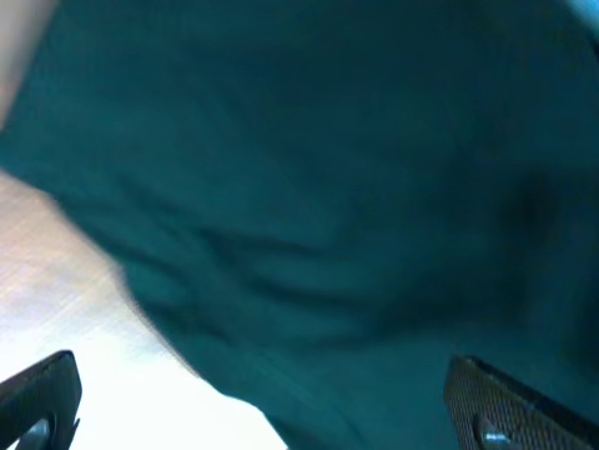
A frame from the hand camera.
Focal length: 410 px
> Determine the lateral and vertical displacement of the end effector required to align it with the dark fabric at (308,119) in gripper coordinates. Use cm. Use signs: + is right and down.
2.2, -2.6
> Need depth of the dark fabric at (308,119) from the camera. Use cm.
24.9
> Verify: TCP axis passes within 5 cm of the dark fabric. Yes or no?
Yes.
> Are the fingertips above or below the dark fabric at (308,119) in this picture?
Below.
